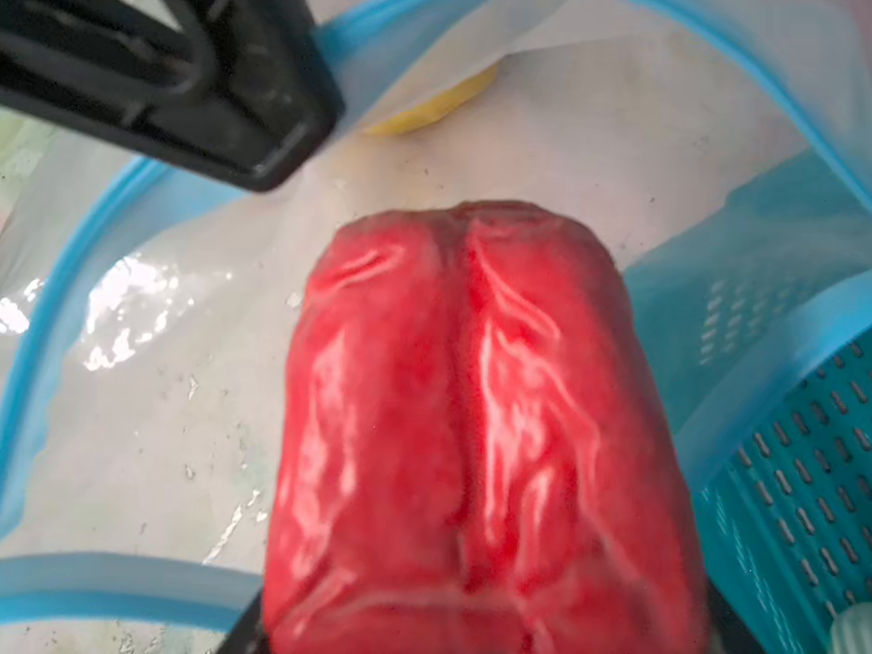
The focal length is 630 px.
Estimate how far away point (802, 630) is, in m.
0.244
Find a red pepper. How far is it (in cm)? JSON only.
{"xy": [476, 473], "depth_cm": 7.3}
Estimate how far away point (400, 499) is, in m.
0.071
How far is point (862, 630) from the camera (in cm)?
21.8
